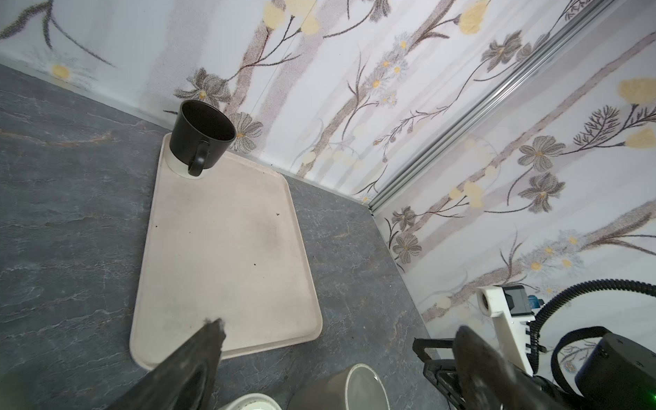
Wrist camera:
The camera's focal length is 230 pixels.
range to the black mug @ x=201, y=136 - 362 millimeters.
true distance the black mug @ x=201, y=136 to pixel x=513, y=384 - 411 millimeters.
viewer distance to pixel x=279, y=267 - 442 millimeters.
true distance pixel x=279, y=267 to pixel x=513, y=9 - 809 millimeters.
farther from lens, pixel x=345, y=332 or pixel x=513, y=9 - Pixel x=513, y=9.
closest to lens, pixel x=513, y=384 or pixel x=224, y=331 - Pixel x=513, y=384.
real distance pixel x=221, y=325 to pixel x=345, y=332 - 242 millimeters.
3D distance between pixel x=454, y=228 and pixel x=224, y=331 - 713 millimeters.
